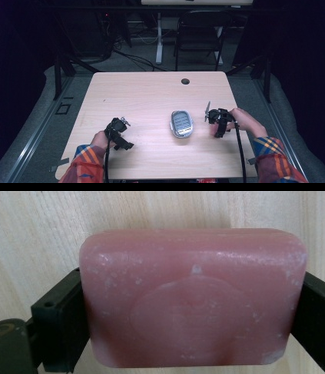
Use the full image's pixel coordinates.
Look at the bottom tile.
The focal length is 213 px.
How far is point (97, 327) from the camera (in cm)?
7.7
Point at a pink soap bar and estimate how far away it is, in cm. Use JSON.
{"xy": [191, 295], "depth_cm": 7.1}
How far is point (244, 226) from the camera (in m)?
0.11
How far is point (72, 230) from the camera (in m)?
0.11
